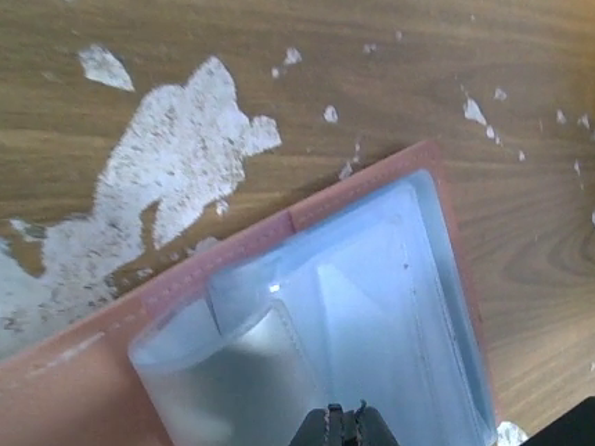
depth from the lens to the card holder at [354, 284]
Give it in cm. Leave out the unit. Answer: 14.5
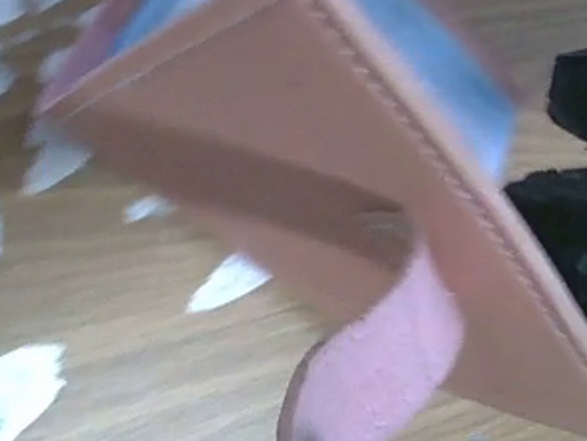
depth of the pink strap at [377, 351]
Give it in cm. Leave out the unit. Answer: 10.4
